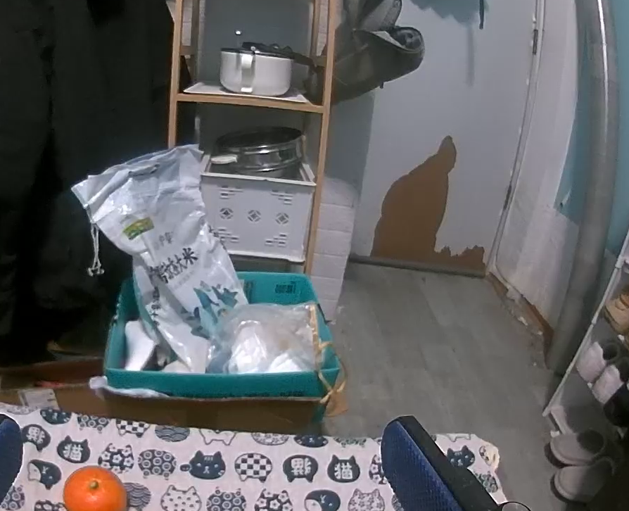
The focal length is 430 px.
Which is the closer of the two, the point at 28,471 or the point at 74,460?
the point at 28,471

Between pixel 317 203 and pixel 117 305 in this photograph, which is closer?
pixel 117 305

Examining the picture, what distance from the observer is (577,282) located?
4.192 feet

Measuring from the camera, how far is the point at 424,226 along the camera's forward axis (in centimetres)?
179.1

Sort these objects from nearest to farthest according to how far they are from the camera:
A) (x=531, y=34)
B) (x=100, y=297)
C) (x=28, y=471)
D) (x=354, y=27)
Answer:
(x=28, y=471) → (x=100, y=297) → (x=354, y=27) → (x=531, y=34)

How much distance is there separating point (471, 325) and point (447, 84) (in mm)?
896

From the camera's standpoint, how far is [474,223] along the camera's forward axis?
1814 mm

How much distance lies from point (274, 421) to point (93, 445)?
0.31 metres

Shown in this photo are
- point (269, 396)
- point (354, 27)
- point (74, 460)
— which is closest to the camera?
point (74, 460)

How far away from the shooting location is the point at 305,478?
0.43 meters

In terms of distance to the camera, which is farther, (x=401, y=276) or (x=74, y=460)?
(x=401, y=276)

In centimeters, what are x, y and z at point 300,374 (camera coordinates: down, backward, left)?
(16.9, -61.0, 1.8)

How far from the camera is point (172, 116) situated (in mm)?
754

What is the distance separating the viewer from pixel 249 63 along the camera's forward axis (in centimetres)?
75.6

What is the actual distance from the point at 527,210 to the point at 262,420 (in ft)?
4.98

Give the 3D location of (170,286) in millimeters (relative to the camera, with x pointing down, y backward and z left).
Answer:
(45, -611, 210)

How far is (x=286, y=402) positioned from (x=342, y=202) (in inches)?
26.91

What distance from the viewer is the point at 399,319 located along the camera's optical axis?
149.3cm

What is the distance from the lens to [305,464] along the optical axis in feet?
1.44

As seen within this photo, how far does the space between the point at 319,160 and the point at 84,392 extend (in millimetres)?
643

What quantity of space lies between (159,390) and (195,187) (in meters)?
0.33

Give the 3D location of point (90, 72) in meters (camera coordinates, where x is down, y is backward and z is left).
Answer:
(-0.305, -0.584, 0.336)

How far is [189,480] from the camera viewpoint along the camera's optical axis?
1.315 feet
